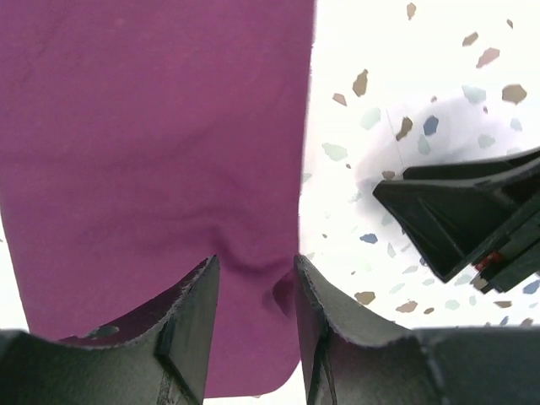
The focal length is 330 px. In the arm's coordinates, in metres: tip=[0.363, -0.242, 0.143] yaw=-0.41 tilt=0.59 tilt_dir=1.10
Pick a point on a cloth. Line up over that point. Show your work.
Cloth: at (153, 117)
Going straight down, the gripper lands at: (257, 218)
Error right in the image: about -0.058 m
Error up in the image: about 0.062 m
Image right, in the arm's axes = (cos(yaw), sin(yaw)) = (cos(-0.41), sin(-0.41)) = (0.917, -0.399)
Image up, in the arm's axes = (-sin(yaw), cos(yaw)) = (0.399, 0.917)
Move = error right * image right + error up * image up = -0.058 * (0.917, -0.399) + 0.062 * (0.399, 0.917) = (-0.028, 0.080) m
New position = tip + move = (0.363, -0.242) + (-0.028, 0.080) = (0.335, -0.162) m
Length of the move = sqrt((-0.028)^2 + 0.080^2) = 0.085 m
Lined up before the move (within 0.02 m)? 0.085 >= 0.02, so no
